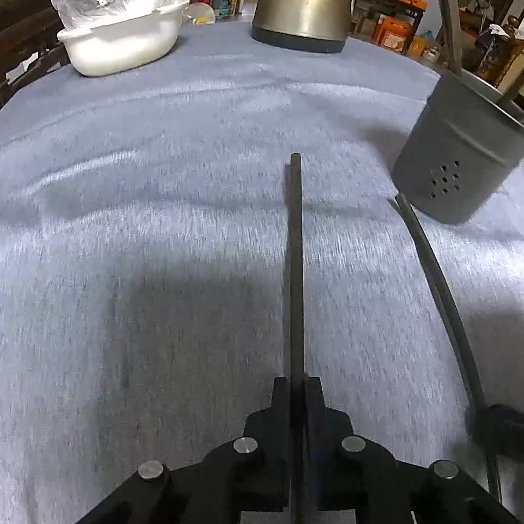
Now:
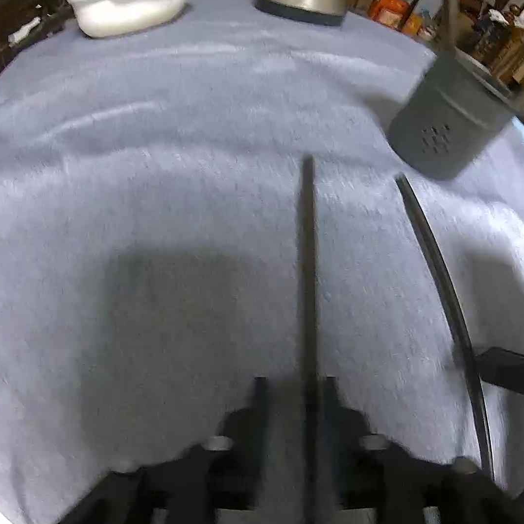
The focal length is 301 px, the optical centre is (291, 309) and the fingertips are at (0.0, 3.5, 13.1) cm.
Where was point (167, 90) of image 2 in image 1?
[152, 137]
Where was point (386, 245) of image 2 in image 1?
[390, 315]
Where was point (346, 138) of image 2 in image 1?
[347, 185]
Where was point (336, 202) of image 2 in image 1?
[331, 265]
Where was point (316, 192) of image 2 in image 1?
[306, 254]
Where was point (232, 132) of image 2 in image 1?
[217, 187]
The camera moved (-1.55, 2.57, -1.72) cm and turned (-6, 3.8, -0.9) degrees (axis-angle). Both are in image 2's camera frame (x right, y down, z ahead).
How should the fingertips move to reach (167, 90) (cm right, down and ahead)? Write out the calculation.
Match in image 1: (152, 137)
Lens distortion: too large to triangulate
Estimated depth ~ 17.9 cm
Right of the camera ~ -10.0 cm
Down from the camera ~ -17.5 cm
From the fingertips = (right, down, depth) - fingertips = (-10.0, -17.5, 17.9) - (0.0, 3.5, 13.1) = (-10.0, -21.0, 4.8) cm
Between the fingers? no
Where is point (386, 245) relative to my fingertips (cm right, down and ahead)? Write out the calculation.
Match in image 1: (390, 315)
Lens distortion: too large to triangulate
Estimated depth ~ 17.3 cm
Right of the camera ~ 5.7 cm
Down from the camera ~ -3.8 cm
From the fingertips = (right, down, depth) - fingertips = (5.7, -3.8, 17.3) - (0.0, 3.5, 13.1) = (5.7, -7.3, 4.2) cm
Between the fingers? no
